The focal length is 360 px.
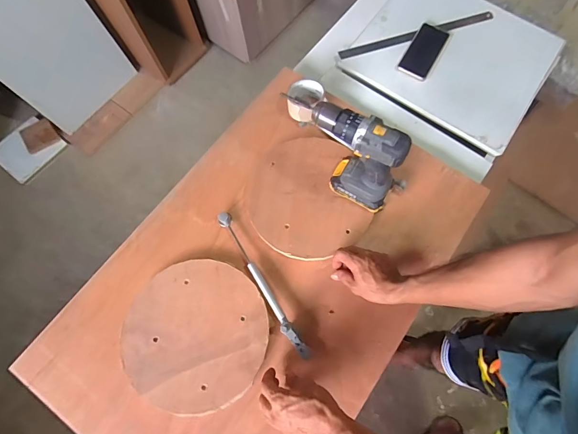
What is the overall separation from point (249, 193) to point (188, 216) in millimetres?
131

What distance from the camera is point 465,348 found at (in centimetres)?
63.8

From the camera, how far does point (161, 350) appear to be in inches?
25.82

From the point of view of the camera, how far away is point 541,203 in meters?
1.32

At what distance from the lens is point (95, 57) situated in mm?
1380

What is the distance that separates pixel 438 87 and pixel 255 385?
2.445 feet

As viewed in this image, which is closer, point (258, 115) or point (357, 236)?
point (357, 236)

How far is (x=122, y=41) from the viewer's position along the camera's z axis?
1.39 m

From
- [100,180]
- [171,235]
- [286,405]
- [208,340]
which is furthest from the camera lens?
[100,180]

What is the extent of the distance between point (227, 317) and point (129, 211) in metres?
0.90

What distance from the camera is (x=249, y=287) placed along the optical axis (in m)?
0.68

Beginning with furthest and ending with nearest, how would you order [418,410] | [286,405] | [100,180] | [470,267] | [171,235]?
[100,180], [418,410], [171,235], [286,405], [470,267]

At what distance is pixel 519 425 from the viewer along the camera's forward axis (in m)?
0.48

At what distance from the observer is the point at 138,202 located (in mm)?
1408

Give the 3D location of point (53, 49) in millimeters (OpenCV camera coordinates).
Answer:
(-809, -580, 1283)

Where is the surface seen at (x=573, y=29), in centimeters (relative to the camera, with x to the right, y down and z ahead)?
(90.0, -59.1, 105.1)

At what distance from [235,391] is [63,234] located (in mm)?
1054

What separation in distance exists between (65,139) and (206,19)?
28.59 inches

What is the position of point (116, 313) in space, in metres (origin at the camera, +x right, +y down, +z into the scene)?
(-0.318, 0.179, 0.697)

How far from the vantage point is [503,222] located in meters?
1.37

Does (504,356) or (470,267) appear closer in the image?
(470,267)

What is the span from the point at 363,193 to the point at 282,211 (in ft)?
0.54

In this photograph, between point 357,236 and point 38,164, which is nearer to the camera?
point 357,236
